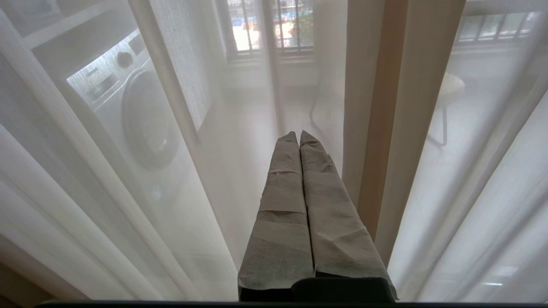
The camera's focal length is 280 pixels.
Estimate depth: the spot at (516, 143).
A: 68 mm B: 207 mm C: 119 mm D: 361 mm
D
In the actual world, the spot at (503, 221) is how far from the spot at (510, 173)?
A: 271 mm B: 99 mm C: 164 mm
C
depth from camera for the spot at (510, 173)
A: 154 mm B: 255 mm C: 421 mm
C
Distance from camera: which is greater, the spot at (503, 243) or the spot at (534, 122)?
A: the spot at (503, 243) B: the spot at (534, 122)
A
